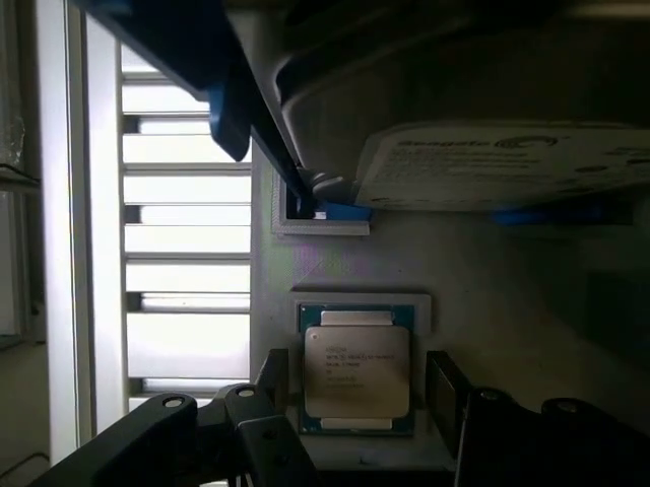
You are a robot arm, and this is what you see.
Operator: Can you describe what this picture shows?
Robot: A black gripper is positioned around a computer processor sitting in a grey holder, with a Seagate hard drive above it and a bright white slatted panel to the left.
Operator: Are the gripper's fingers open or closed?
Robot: Open, on either side of the processor.
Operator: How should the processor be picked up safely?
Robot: Hold it gently by its edges and avoid touching the contacts on its underside.
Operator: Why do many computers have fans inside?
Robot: Fans move air through the computer to carry away heat and keep the parts from overheating.
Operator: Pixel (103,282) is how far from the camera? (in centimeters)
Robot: 18.3 cm
